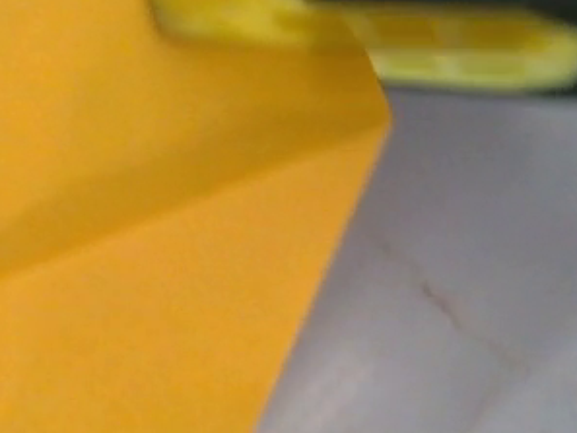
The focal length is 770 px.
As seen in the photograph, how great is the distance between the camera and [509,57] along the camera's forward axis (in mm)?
100

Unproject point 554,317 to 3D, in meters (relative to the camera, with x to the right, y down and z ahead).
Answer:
(0.065, 0.025, 0.196)

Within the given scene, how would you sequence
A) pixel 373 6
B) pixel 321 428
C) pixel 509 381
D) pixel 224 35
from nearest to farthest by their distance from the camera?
pixel 373 6 → pixel 224 35 → pixel 321 428 → pixel 509 381

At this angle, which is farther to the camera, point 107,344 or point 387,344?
point 387,344

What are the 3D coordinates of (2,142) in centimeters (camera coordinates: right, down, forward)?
(-5.0, -1.3, 12.9)

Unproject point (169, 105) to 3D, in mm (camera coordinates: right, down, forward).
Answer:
(-20, -18, 125)

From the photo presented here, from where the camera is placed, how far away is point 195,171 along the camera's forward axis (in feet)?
0.403

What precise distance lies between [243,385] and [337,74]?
0.050 m

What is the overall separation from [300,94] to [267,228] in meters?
0.021

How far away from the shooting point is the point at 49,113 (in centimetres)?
12.8

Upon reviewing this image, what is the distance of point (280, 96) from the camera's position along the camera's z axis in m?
0.119

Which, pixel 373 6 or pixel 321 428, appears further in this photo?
pixel 321 428

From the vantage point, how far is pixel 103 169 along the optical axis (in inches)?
5.00

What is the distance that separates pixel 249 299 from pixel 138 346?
0.066ft

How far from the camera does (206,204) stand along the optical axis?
0.119m

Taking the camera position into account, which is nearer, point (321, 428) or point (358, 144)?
point (358, 144)

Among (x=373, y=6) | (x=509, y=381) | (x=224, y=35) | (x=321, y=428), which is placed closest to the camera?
(x=373, y=6)

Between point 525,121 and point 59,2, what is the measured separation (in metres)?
0.121

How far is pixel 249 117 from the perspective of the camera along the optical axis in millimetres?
121

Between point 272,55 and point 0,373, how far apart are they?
7.0 cm

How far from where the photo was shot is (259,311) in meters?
0.119

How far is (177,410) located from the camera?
0.400 feet

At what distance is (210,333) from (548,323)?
0.351 feet
